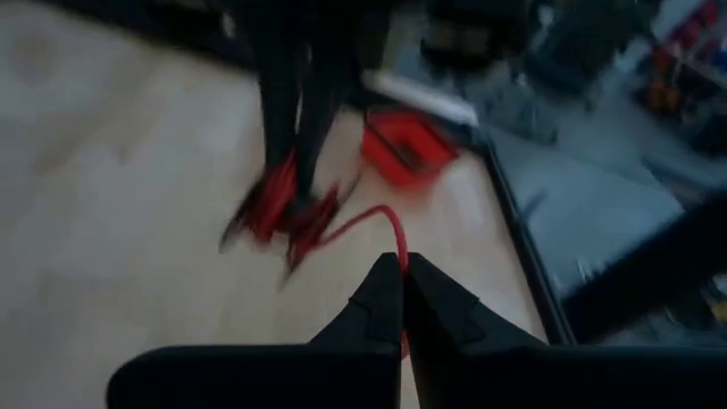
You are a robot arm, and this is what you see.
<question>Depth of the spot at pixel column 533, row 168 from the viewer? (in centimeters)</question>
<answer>265.4 centimeters</answer>
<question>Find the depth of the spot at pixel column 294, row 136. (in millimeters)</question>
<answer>166 millimeters</answer>
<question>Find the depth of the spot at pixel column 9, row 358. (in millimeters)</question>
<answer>227 millimeters</answer>
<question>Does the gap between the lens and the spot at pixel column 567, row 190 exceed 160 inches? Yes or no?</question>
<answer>no</answer>
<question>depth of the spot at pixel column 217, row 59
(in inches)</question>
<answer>21.3 inches</answer>
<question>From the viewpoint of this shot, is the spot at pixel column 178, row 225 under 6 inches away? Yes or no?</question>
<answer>no</answer>
